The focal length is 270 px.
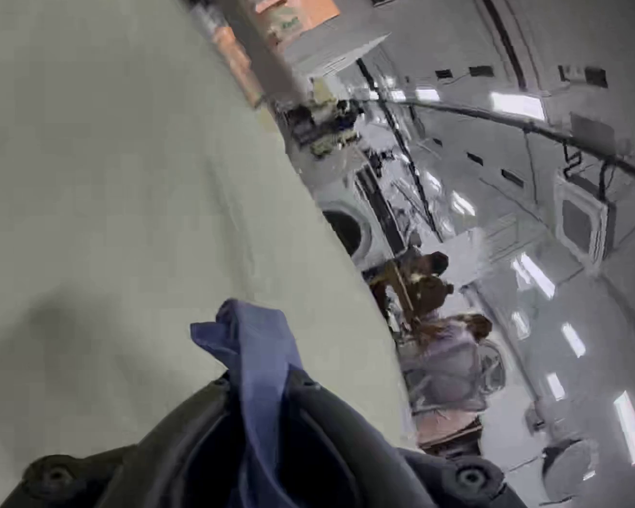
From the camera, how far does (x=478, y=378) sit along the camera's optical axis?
1313mm

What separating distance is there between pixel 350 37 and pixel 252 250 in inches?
244.66

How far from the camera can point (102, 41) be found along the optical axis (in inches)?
7.07

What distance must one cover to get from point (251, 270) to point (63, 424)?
0.265 metres

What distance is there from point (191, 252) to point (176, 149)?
13.1cm

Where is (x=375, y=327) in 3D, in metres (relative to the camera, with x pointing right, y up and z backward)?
(0.249, -0.304, -1.116)

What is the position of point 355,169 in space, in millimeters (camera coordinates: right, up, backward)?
(206, 427, -1367)

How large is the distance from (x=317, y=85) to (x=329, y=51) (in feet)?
3.151

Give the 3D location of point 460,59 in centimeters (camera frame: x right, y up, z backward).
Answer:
(395.9, 483.1, -538.1)

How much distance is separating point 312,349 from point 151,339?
0.289 meters

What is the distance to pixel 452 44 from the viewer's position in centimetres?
512.4

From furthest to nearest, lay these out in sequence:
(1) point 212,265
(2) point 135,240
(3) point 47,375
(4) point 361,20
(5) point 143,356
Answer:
(4) point 361,20 → (1) point 212,265 → (2) point 135,240 → (5) point 143,356 → (3) point 47,375

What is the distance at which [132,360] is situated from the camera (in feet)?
0.452

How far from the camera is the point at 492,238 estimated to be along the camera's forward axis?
20.698 ft

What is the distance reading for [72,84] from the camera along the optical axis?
0.449 ft

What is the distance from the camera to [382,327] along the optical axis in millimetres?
1333

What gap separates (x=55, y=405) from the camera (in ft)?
0.261

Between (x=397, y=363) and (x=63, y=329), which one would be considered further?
(x=397, y=363)

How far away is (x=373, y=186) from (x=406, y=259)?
2.508ft

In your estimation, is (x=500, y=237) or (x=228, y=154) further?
(x=500, y=237)

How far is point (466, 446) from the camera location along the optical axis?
4852 mm

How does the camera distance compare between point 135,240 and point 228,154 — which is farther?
point 228,154

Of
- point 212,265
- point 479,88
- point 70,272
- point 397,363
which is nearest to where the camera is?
point 70,272
